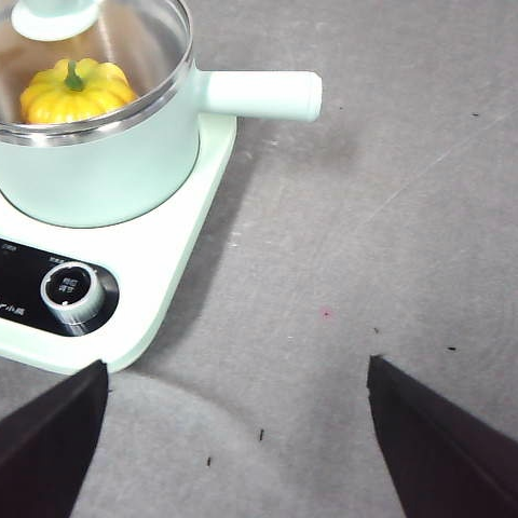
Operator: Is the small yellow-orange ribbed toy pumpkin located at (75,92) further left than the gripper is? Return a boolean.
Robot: true
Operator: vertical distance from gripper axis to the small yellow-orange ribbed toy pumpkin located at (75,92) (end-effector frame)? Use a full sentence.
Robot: To bring the jaws onto the small yellow-orange ribbed toy pumpkin located at (75,92) vertically in the wrist view, the gripper should travel 0.057 m up.
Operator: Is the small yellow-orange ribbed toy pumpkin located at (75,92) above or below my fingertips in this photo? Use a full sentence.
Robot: In the photo, the small yellow-orange ribbed toy pumpkin located at (75,92) is above the fingertips.
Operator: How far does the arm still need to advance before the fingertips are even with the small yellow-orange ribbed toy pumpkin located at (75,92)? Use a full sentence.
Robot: Measured along the approach axis, the fingertips are short of the small yellow-orange ribbed toy pumpkin located at (75,92) by 0.239 m.
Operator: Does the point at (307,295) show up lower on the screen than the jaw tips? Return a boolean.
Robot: False.
